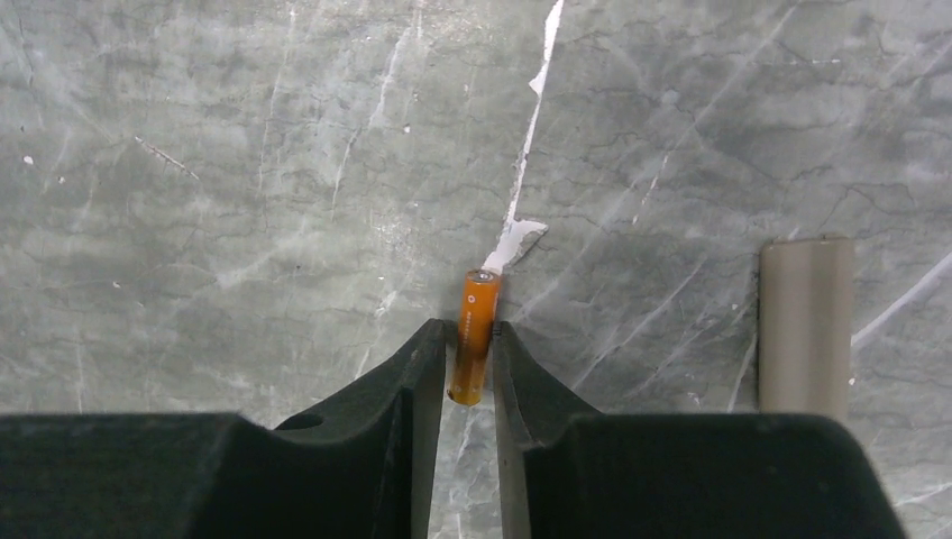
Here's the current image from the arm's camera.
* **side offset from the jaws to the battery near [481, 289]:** 0.005 m right
